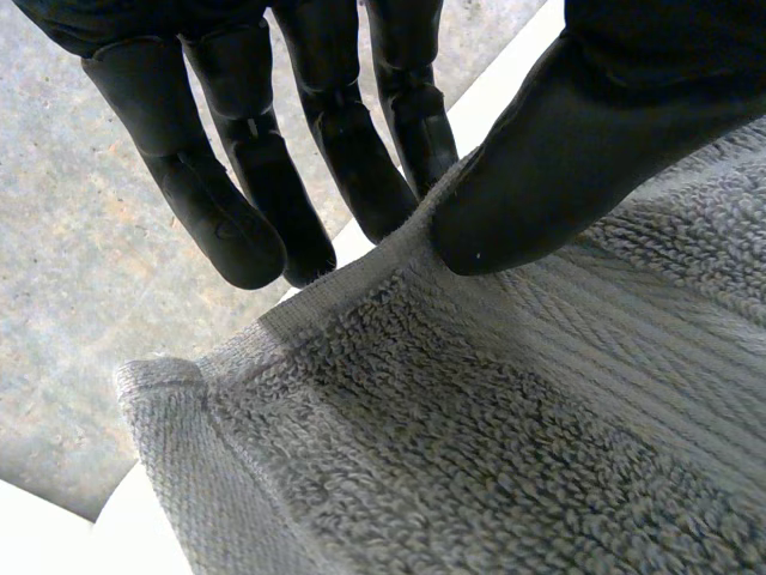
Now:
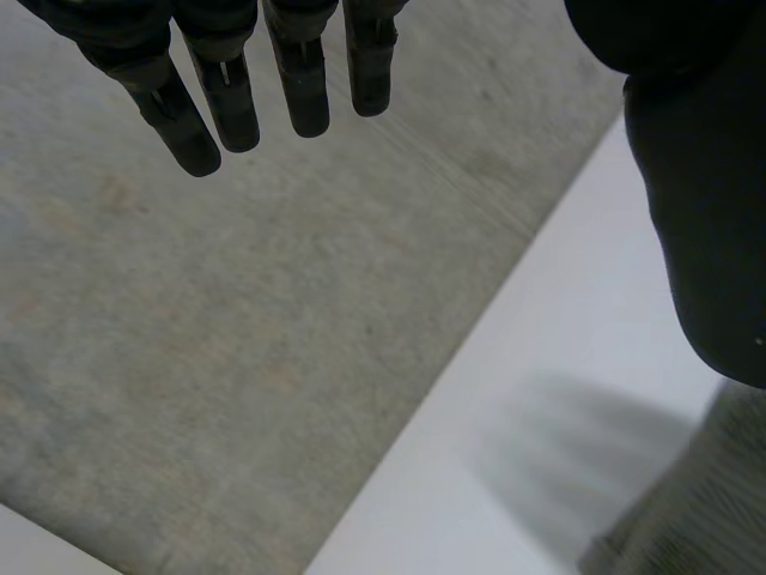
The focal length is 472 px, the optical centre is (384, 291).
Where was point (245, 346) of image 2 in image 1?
[96, 224]
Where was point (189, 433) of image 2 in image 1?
[24, 308]
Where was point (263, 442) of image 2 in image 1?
[111, 325]
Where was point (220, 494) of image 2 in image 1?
[58, 373]
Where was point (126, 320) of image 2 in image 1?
out of view
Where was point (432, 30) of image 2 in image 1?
out of view
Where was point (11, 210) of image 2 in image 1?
out of view
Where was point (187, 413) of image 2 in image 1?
[22, 288]
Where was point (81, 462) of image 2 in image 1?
out of view
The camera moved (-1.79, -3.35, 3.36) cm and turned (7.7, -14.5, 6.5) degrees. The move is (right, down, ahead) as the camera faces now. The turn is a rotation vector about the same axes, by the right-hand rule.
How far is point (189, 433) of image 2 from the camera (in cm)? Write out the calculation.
Match in image 1: (24, 308)
Lens distortion: small
Without the rotation = (24, 308) rotated by (-7.7, 14.5, -6.5) degrees = (188, 395)
Shift in y = 395 - 433 = -38 px
Pixels from centre = 395 - 291 = 104 px
Depth = (focal length · move down - pixels from centre · move ahead) / shift = (472 · (-3.35) - 104 · 3.36) / (-38) = (-1581.2 - 349.44) / (-38) = -1930.64 / (-38) = 50.8 cm
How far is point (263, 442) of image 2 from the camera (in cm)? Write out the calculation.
Match in image 1: (111, 325)
Lens distortion: small
Without the rotation = (111, 325) rotated by (-7.7, 14.5, -6.5) degrees = (257, 405)
Shift in y = 405 - 442 = -37 px
Pixels from centre = 405 - 291 = 114 px
Depth = (focal length · move down - pixels from centre · move ahead) / shift = (472 · (-3.35) - 114 · 3.36) / (-37) = (-1581.2 - 383.04) / (-37) = -1964.24 / (-37) = 53.1 cm
